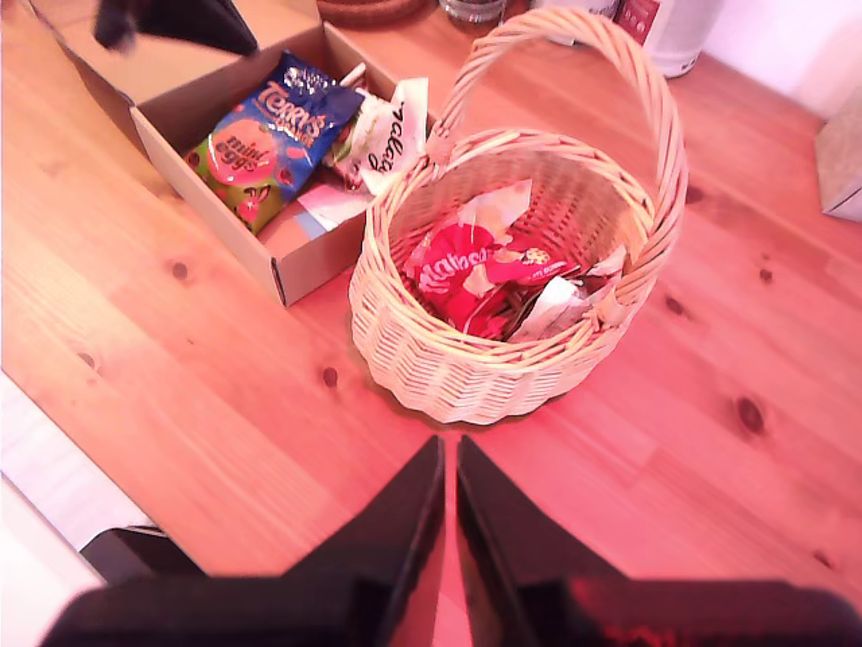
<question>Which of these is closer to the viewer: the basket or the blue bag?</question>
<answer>The basket.</answer>
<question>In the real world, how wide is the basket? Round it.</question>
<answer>Roughly 23 centimetres.</answer>
